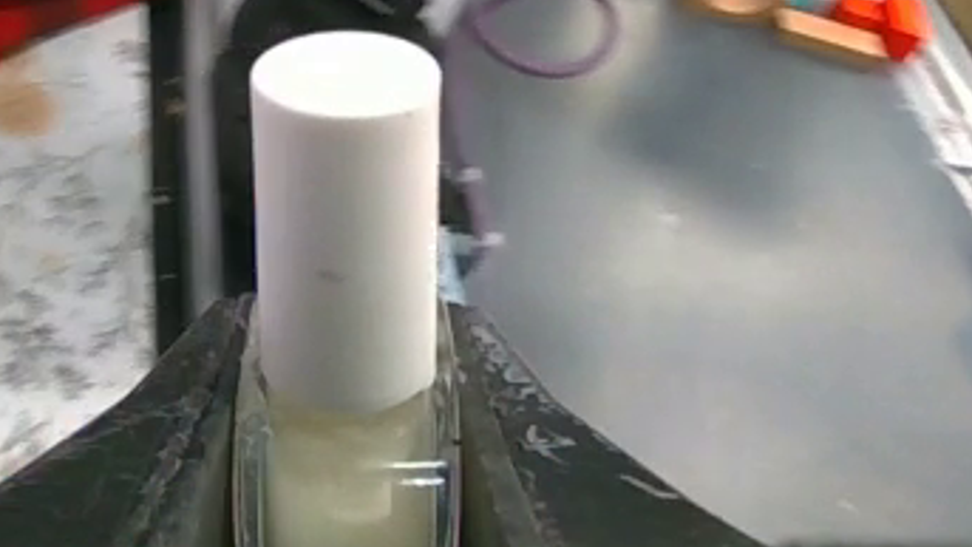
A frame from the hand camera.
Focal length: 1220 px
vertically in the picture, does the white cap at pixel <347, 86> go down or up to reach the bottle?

down

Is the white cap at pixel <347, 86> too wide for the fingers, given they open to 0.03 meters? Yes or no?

no

